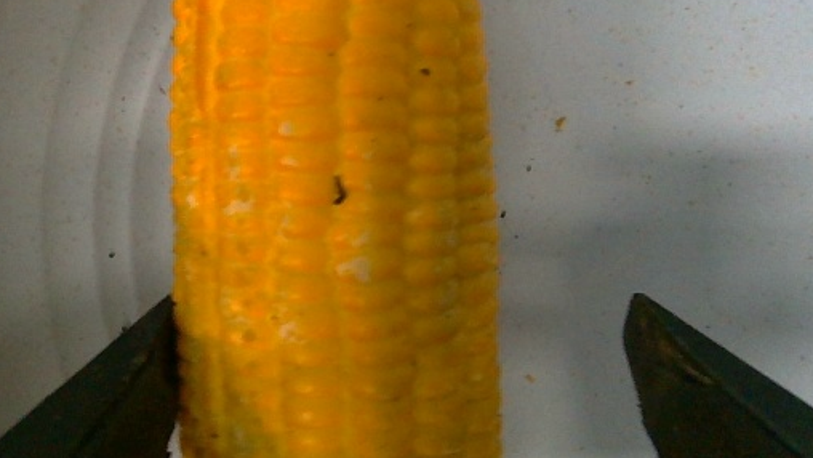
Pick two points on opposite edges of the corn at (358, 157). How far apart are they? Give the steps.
True size ≈ 4.3 cm
Endpoints: (172, 162), (492, 155)
Size in the image = √((492 − 172)² + (162 − 155)²) = 320 px
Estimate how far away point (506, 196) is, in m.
0.12
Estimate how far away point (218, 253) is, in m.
0.08
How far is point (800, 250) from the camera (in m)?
0.12
